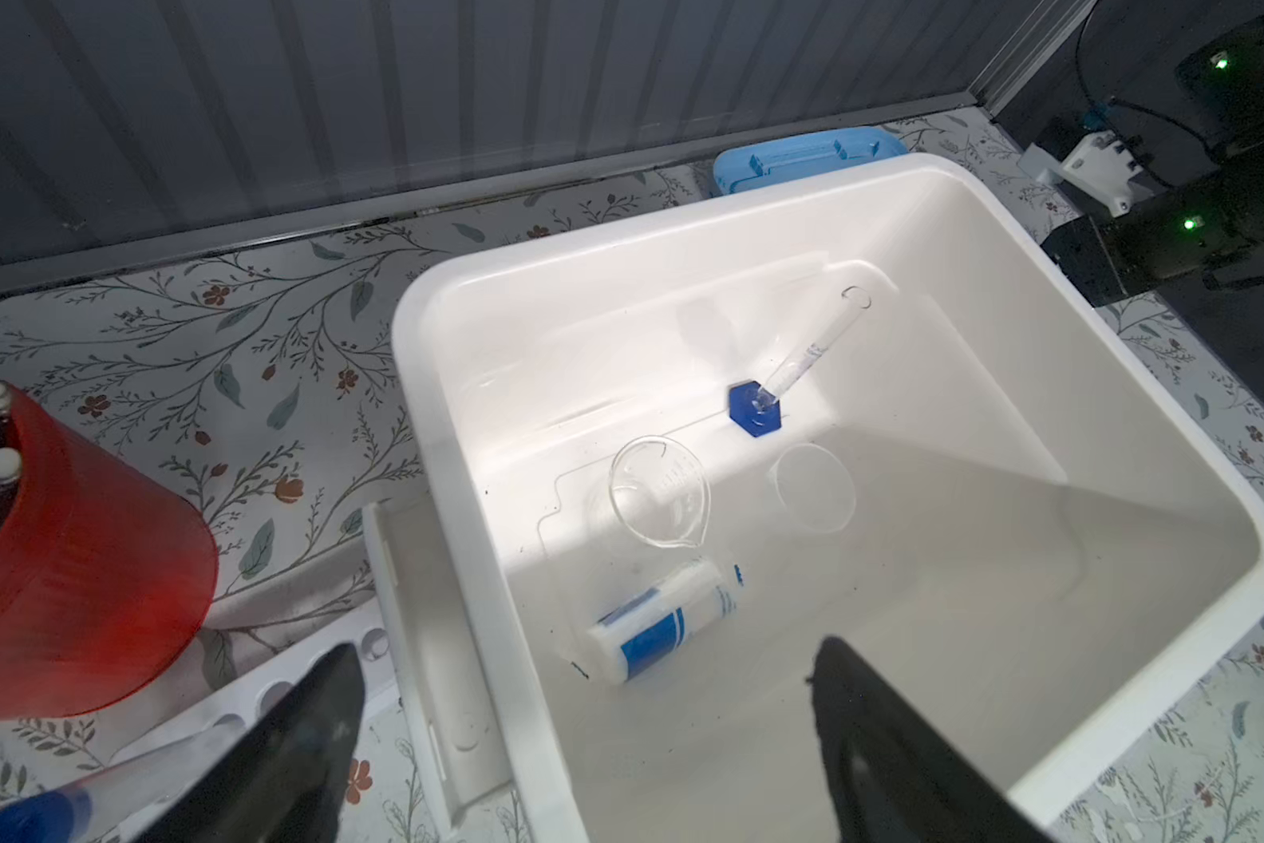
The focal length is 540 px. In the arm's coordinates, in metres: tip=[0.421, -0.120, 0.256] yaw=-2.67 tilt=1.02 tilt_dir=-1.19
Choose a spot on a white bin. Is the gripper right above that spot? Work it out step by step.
White bin: at (1056, 558)
Going straight down, the gripper lands at: (545, 691)
Offset right in the picture ≈ 0.284 m
Offset up in the picture ≈ 0.062 m
Picture right, in the arm's axes = (cos(yaw), sin(yaw)) = (cos(-2.67), sin(-2.67)) = (-0.891, -0.454)
Picture up, in the arm's axes = (-sin(yaw), cos(yaw)) = (0.454, -0.891)
Move = offset right * picture right + offset up * picture up = 0.284 * (-0.891, -0.454) + 0.062 * (0.454, -0.891) = (-0.225, -0.184) m
Target = tip + move = (0.421, -0.120) + (-0.225, -0.184) = (0.196, -0.304) m
Distance to move = sqrt((-0.225)^2 + (-0.184)^2) = 0.291 m
Lined up (within 0.02 m)? 0.291 >= 0.02, so no
